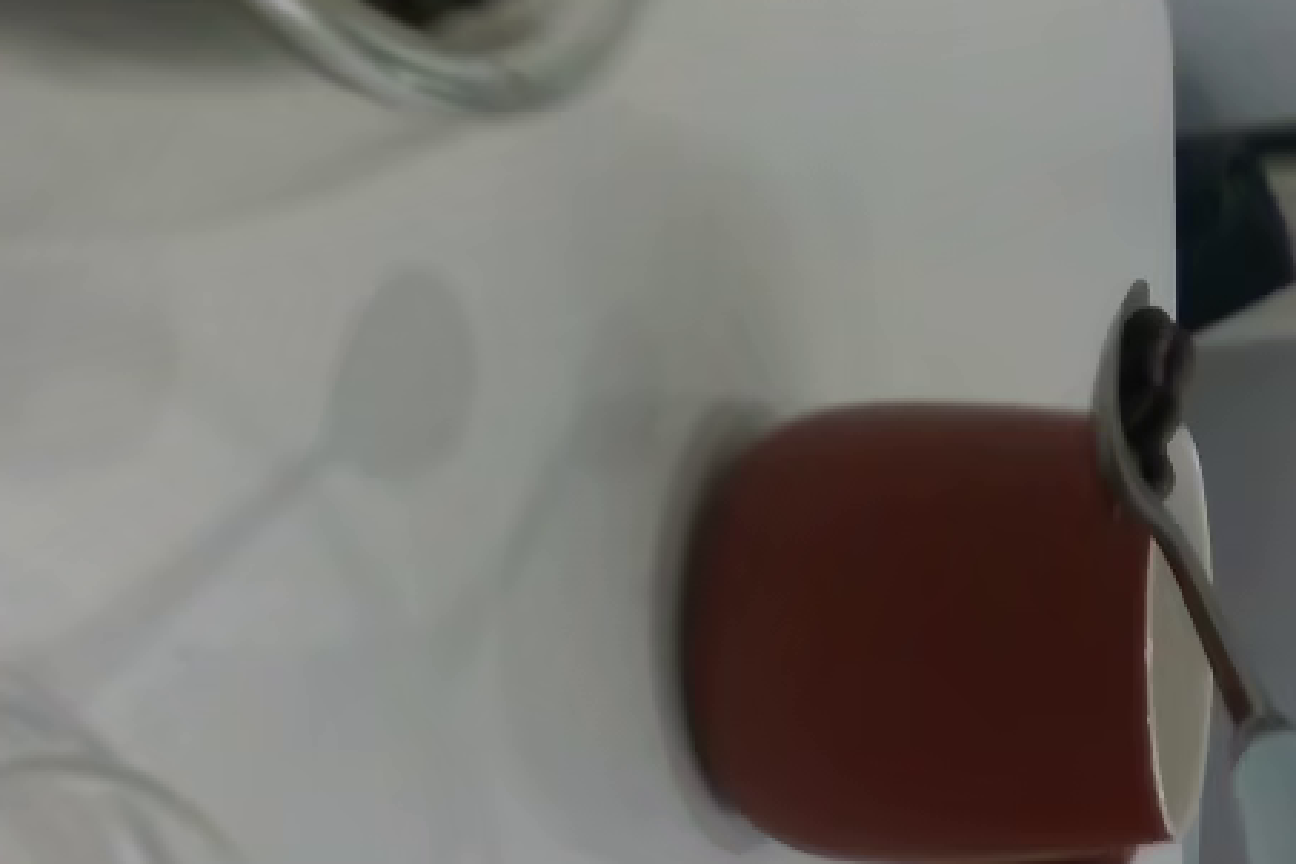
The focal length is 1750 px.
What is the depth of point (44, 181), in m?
0.19
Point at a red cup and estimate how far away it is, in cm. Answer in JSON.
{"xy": [928, 633], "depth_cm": 30.4}
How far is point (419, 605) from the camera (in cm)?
25.1
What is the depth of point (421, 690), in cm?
25.2
